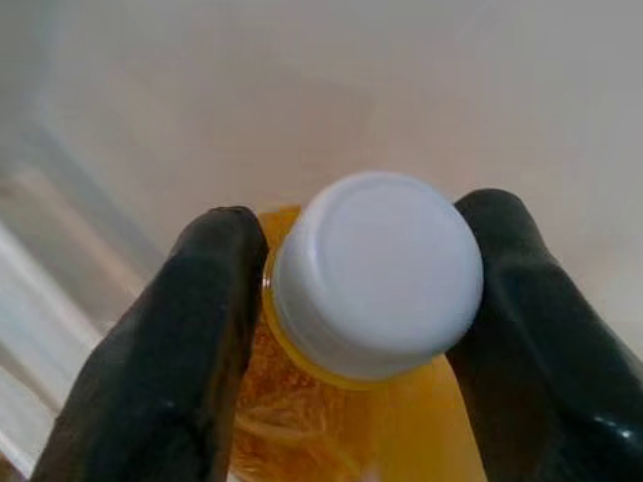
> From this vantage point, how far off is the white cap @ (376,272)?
About 74 mm.
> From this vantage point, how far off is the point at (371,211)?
About 77 mm.
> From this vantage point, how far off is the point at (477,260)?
About 78 mm.
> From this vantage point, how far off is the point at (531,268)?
About 76 mm.
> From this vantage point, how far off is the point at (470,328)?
About 82 mm.
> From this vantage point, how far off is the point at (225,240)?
About 81 mm.
